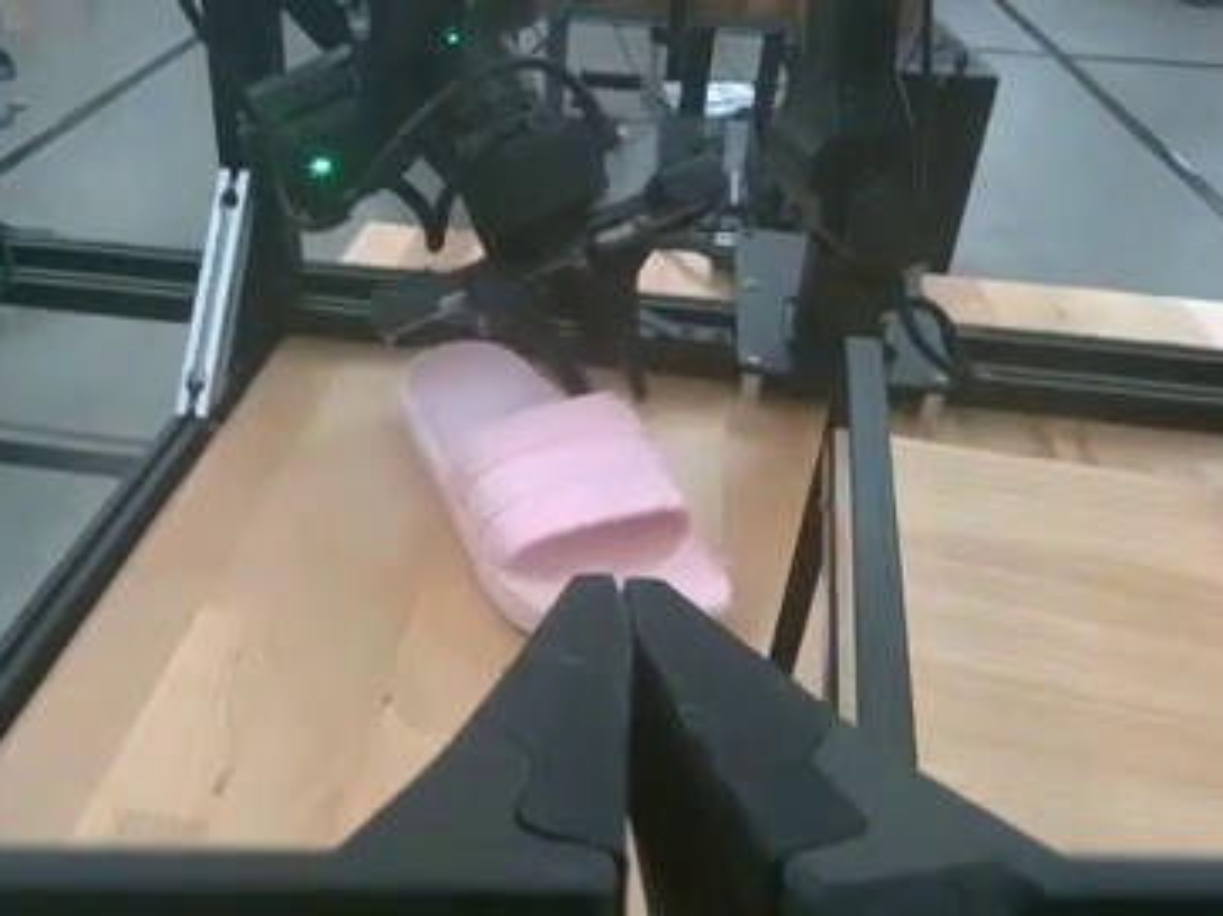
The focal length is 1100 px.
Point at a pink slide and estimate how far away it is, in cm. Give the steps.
Position in the image: (554, 483)
Endpoints: (464, 540), (651, 441)
Apparent span = √((651 − 464)² + (540 − 441)²) = 212 px
Actual span ≈ 10.5 cm
Distance = focal length × actual span / apparent span = 1100 × 10.5 / 212 = 54.5 cm
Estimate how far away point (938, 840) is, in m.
0.06
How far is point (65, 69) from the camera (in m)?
3.91
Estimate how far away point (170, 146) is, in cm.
335.9
